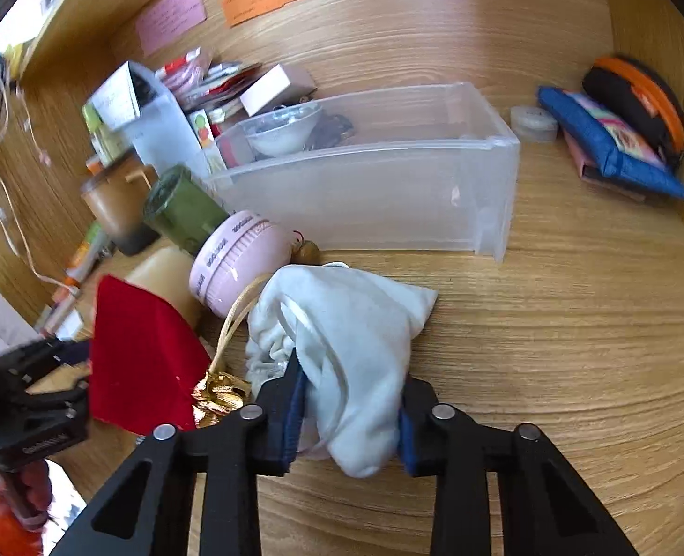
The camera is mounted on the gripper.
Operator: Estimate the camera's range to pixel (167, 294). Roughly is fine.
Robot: 14 centimetres.
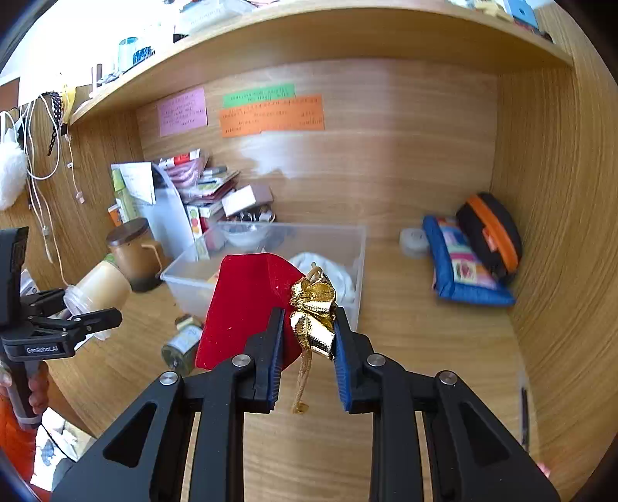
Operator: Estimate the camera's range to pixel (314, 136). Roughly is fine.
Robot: 39 centimetres.
